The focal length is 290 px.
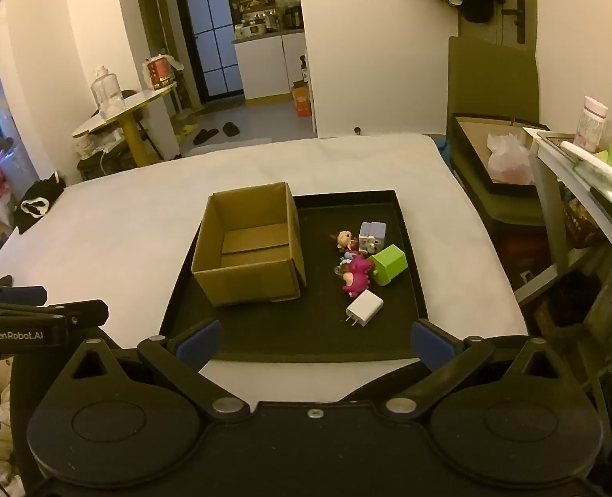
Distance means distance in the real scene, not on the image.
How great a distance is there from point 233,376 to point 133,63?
2009 millimetres

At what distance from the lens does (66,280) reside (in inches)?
22.98

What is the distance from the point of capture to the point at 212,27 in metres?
2.52

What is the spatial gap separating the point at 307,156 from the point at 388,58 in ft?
3.69

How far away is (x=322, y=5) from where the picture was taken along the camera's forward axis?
47.35 inches

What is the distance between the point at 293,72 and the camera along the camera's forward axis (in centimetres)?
251.9

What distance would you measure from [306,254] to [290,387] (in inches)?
9.57

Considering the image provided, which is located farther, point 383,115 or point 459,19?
point 383,115

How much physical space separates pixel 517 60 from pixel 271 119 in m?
2.04

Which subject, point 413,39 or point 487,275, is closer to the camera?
point 487,275

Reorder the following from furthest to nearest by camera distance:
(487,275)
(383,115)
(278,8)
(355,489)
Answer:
1. (278,8)
2. (383,115)
3. (487,275)
4. (355,489)

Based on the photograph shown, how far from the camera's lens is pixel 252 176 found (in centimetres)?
77.3

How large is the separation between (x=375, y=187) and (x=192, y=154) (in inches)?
71.83

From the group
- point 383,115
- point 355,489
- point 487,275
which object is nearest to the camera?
point 355,489

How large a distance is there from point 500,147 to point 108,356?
0.87 m

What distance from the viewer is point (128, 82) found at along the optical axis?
1.49m

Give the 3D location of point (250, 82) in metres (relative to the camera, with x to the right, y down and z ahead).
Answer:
(-0.566, -1.673, 2.609)

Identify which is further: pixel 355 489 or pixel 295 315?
pixel 295 315

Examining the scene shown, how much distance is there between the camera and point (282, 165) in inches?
31.28

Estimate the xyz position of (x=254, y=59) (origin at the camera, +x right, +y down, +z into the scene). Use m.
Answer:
(-0.519, -1.847, 2.418)

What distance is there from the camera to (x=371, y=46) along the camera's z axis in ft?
4.47

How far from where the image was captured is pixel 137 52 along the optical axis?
1.41 m

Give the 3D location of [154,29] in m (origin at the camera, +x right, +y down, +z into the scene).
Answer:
(-1.740, -2.490, 2.316)
